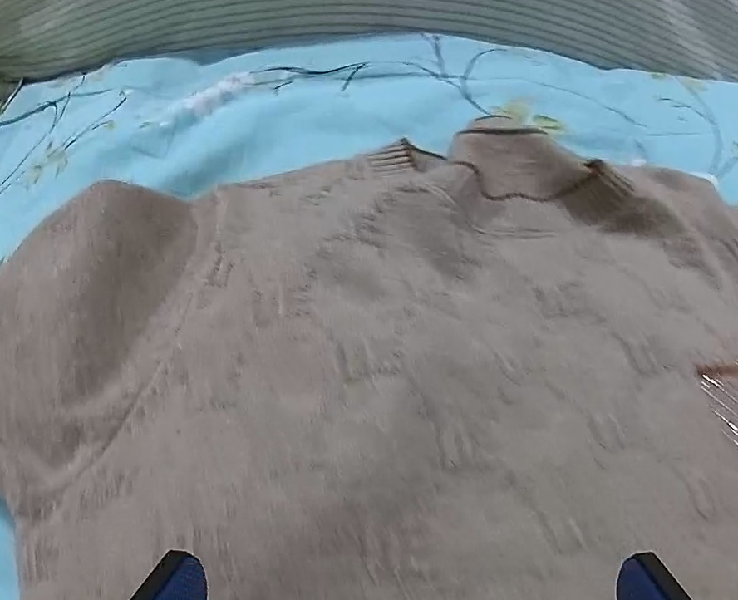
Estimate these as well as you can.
- the spot at pixel (204, 67) camera depth: 43.1 cm
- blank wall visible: no
- nearer of the spot at pixel (141, 395) and the spot at pixel (598, 10): the spot at pixel (141, 395)
- beige fuzzy sweater (x, y): (421, 383)
